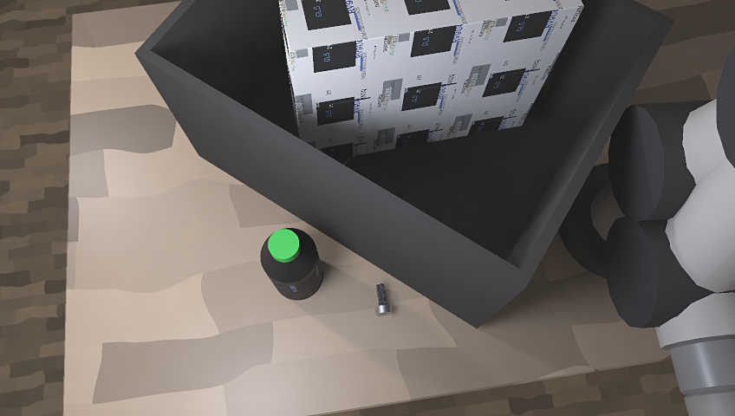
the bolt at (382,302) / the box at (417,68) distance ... 267 mm
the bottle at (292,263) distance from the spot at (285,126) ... 238 mm
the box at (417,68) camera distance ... 545 mm
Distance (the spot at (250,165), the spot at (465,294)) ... 265 mm
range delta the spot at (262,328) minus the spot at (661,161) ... 185 mm
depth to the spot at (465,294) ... 575 mm
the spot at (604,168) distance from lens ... 698 mm
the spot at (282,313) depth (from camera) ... 674 mm
